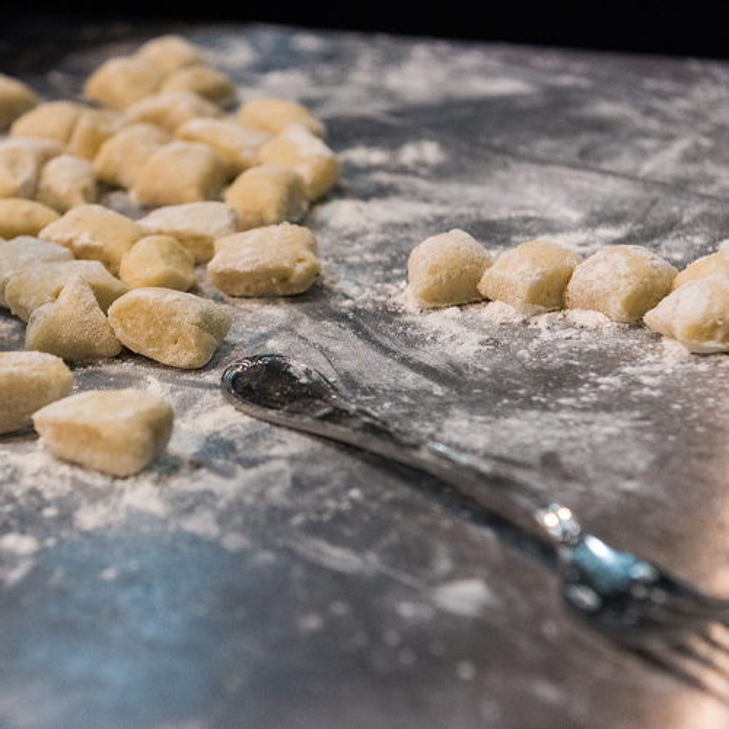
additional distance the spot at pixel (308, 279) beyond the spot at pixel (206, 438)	5.8 cm
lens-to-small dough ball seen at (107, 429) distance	23.0 cm
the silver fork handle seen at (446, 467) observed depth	22.1 cm
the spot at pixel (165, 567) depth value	21.4 cm
